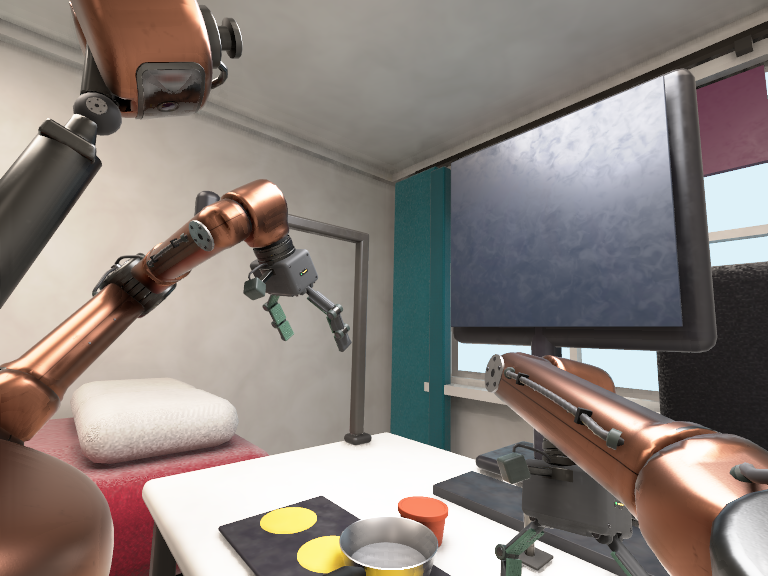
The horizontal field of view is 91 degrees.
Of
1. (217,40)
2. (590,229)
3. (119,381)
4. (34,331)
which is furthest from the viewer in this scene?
(34,331)

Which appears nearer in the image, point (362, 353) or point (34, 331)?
point (362, 353)

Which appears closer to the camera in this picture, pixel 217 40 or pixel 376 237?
pixel 217 40

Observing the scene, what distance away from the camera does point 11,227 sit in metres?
0.32

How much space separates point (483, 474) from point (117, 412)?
116.4 centimetres

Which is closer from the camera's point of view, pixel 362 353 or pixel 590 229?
pixel 590 229

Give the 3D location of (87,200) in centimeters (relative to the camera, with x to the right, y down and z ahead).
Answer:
(-173.8, -51.3, 221.5)

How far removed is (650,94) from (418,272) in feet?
8.11

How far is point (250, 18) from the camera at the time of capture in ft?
6.37

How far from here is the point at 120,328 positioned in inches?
25.91

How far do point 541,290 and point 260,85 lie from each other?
234.8cm

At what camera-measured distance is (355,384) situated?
1261 mm

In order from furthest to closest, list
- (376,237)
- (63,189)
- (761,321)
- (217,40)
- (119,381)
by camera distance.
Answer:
(376,237), (119,381), (761,321), (217,40), (63,189)

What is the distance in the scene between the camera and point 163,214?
2.47 meters

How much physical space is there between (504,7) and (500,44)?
24.1 centimetres

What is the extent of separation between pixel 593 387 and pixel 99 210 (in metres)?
2.74

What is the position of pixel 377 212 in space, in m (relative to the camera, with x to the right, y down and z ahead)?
(-0.064, -0.742, 3.712)

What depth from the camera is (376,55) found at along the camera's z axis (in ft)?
7.15

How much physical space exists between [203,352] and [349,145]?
201.1 cm

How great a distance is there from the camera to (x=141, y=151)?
2.42 meters

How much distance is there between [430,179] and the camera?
10.681 feet

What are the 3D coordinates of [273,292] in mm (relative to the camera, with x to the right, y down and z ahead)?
(-187, 8, 639)

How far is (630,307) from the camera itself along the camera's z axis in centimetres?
80.3
